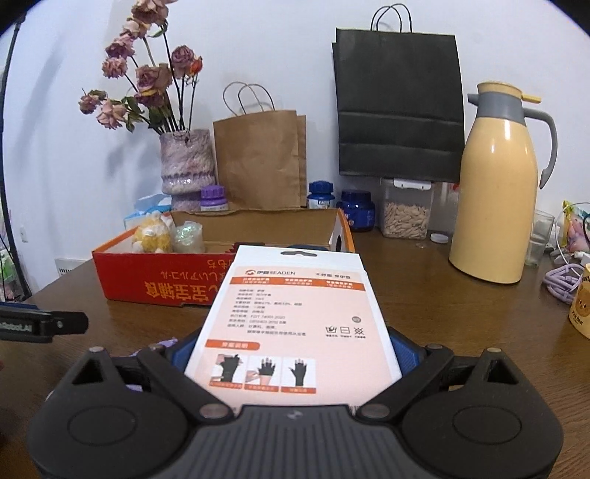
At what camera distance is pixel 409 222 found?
0.514 meters

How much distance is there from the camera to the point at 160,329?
260 millimetres

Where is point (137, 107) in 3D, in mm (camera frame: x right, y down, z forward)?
(-385, -385, 503)

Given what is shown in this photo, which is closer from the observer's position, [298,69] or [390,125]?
[390,125]

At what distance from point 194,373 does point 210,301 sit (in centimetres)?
20.3

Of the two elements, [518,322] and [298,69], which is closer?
[518,322]

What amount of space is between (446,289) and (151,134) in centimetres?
79.9

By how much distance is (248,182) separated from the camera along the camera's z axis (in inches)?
22.49

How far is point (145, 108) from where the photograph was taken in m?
0.528

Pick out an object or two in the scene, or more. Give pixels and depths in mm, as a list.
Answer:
- black paper bag (400, 107): 426 mm
- yellow thermos jug (498, 184): 293 mm
- brown paper bag (260, 158): 546 mm

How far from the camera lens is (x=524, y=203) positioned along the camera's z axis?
0.284 meters

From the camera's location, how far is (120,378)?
2.44 inches

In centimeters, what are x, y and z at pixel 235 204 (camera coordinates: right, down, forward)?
(-13.8, -14.1, 60.6)

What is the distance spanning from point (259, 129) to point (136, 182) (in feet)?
1.460

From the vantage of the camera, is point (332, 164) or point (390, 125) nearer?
point (390, 125)

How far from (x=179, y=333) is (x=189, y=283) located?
5.6 centimetres

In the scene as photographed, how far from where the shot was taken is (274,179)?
1.823ft

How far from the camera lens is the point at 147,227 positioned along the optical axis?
0.305 m
